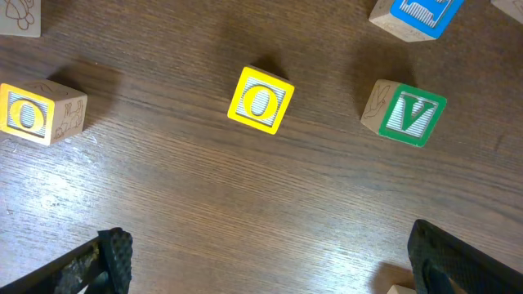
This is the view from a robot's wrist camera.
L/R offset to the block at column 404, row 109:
right: 8.0 centimeters
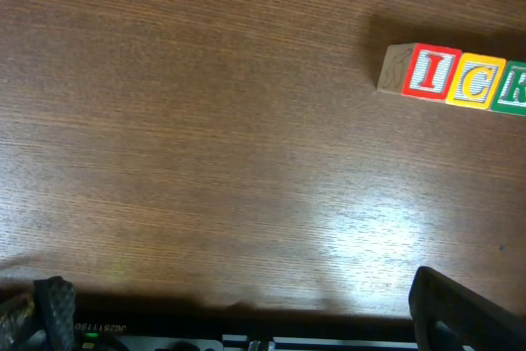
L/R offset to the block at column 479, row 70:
right: 14.9 centimeters
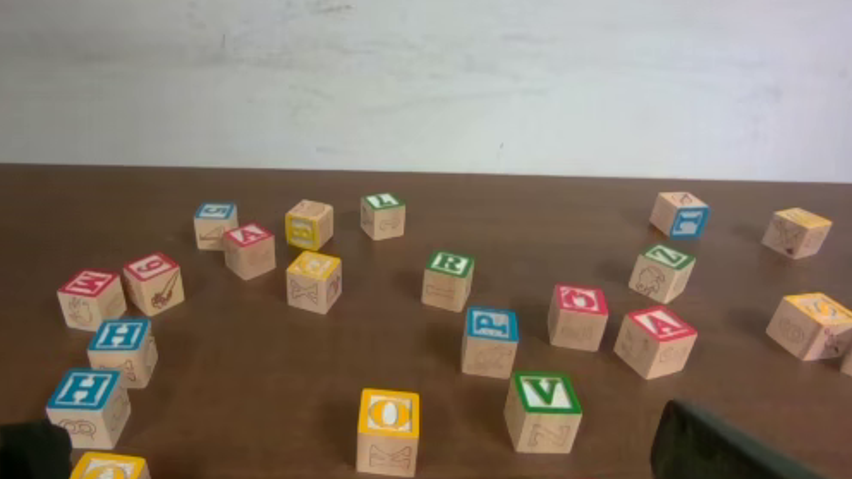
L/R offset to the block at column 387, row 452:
right: 2.2 centimeters
